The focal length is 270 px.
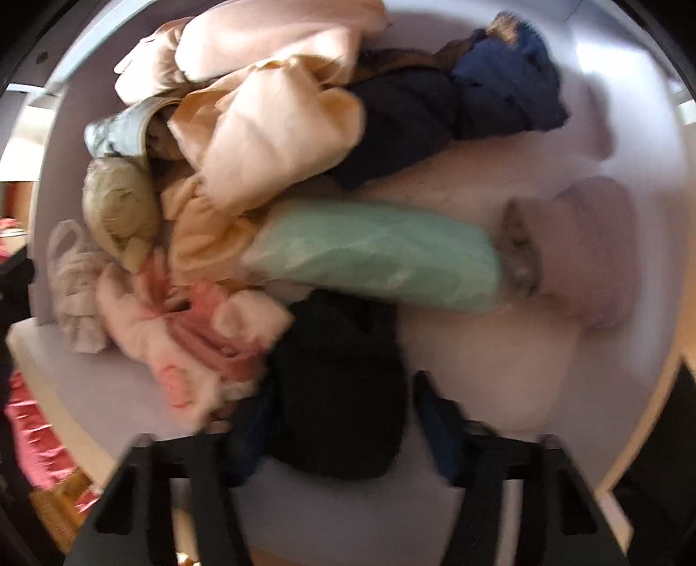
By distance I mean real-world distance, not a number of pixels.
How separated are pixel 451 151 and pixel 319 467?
0.17 meters

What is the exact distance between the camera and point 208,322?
112 mm

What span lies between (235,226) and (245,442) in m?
0.09

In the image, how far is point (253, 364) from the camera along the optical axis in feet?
0.34

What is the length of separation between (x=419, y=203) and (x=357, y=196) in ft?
0.11

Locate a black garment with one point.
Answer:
(339, 387)

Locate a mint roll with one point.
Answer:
(373, 252)

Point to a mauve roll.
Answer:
[583, 252]

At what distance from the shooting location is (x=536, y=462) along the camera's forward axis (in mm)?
55

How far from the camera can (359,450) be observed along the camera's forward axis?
0.09 meters

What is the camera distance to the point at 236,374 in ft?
0.33

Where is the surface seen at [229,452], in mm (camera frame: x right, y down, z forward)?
(-33, 43, 63)

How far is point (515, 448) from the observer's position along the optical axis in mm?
64

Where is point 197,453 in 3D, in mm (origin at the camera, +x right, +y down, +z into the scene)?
(-43, 44, 60)

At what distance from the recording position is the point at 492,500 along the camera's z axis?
4.5 cm

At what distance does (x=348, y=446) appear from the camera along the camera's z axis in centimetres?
9.1

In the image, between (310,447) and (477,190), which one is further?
(477,190)

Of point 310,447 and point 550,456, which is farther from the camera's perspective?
point 310,447

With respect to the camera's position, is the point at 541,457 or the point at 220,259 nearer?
the point at 541,457
